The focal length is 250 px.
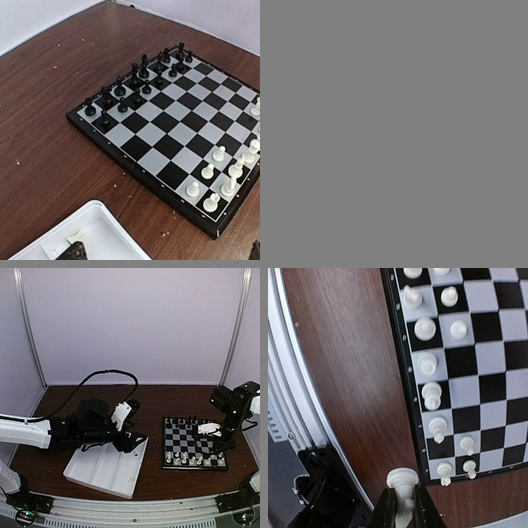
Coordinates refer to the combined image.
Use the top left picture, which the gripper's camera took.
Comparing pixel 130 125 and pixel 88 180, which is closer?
pixel 88 180

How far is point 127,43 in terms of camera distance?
538 millimetres

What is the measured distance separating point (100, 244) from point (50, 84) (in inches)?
12.17

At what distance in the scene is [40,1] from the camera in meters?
0.569

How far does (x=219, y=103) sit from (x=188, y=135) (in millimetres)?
93

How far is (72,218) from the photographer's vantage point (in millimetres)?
257

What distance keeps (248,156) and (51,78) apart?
1.239 ft

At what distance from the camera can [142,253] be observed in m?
0.230

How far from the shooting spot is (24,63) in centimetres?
50.4

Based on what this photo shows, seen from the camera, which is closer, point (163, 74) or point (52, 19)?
point (163, 74)

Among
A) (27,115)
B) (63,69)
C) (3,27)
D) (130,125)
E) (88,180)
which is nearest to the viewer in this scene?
(88,180)

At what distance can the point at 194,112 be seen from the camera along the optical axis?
379 mm

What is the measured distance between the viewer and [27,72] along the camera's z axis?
1.580 ft

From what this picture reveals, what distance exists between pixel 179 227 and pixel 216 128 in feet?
0.526

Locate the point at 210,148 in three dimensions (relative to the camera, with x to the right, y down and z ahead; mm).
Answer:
(113, 27, 336)

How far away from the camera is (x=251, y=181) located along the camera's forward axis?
11.83 inches

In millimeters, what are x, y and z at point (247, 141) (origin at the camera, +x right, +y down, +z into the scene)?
(175, 18, 342)

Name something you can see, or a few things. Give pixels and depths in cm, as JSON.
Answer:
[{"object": "white tray", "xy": [100, 254], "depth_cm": 26.3}]
